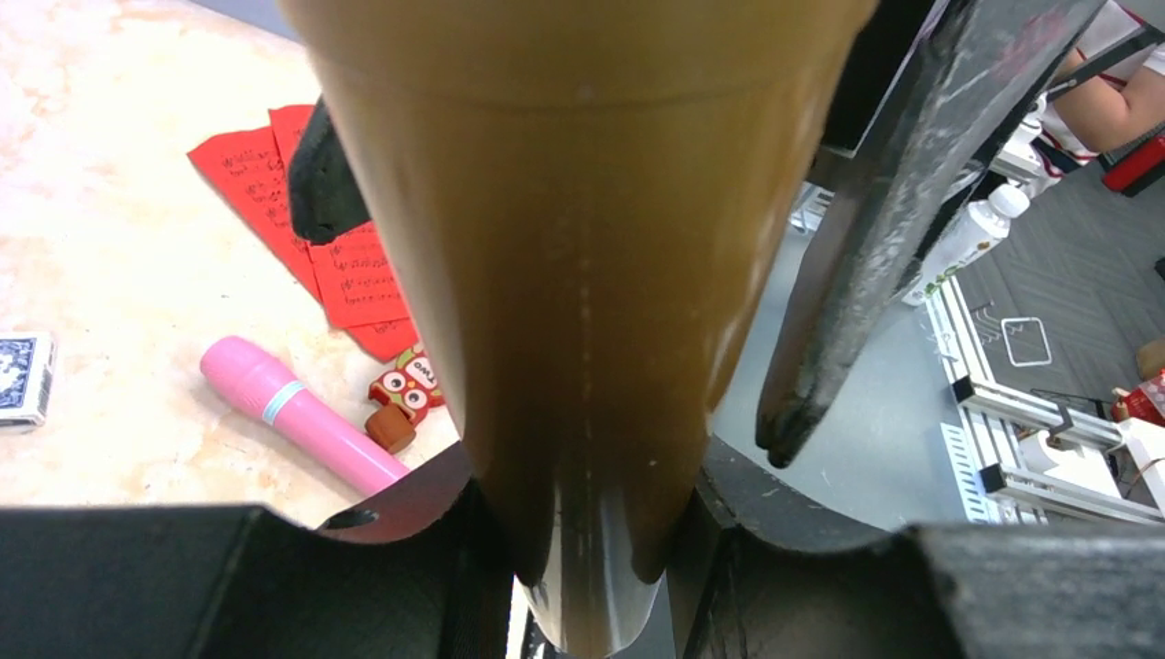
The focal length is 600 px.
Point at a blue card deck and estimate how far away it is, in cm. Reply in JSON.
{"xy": [19, 378], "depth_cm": 39.3}
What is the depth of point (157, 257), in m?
0.495
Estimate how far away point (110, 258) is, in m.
0.479
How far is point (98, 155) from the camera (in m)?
0.529
